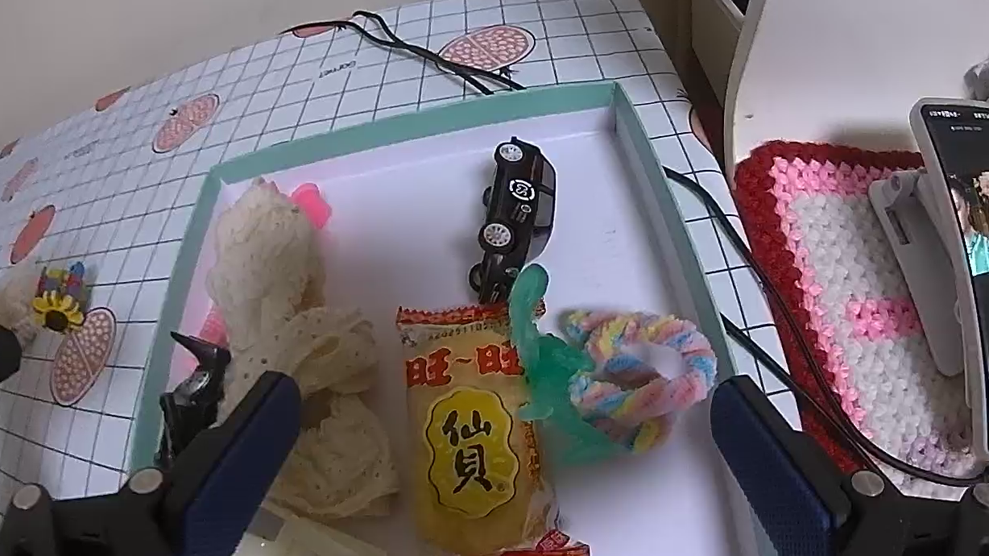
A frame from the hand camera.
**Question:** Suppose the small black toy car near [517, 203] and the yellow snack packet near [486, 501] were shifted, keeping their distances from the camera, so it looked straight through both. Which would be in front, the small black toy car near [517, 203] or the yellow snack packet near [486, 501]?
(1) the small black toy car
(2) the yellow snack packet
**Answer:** (2) the yellow snack packet

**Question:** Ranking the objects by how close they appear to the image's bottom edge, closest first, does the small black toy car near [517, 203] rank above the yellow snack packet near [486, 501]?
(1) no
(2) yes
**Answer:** (1) no

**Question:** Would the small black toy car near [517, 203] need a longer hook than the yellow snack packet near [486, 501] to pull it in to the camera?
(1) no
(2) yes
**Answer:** (2) yes

